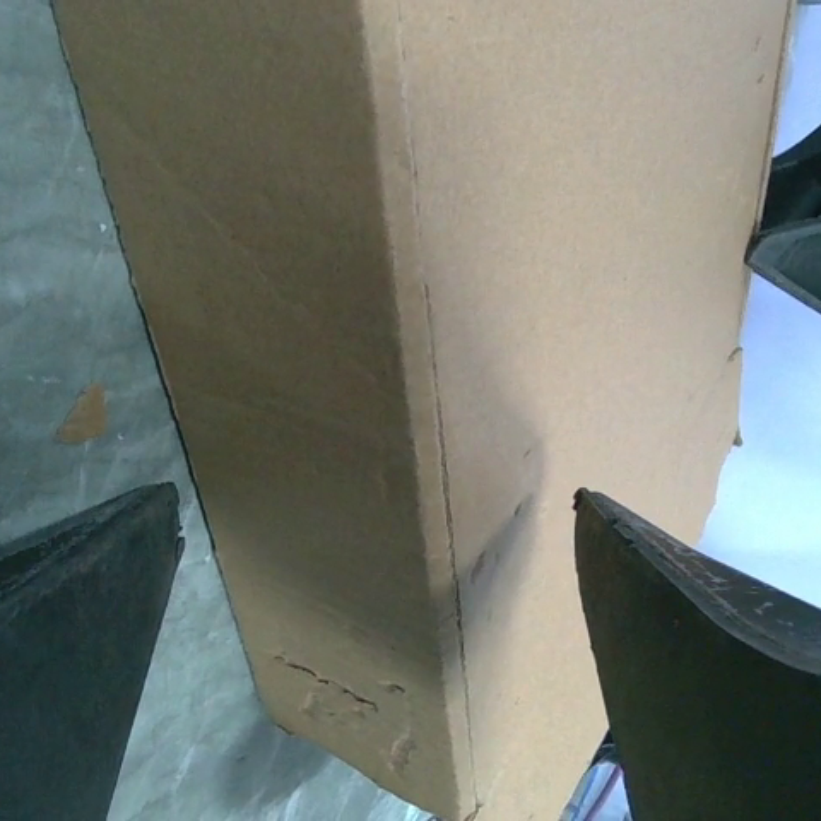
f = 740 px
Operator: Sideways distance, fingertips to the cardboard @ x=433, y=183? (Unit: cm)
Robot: 1.0 cm right
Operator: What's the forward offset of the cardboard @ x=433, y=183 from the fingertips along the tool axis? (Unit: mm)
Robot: about 7 mm
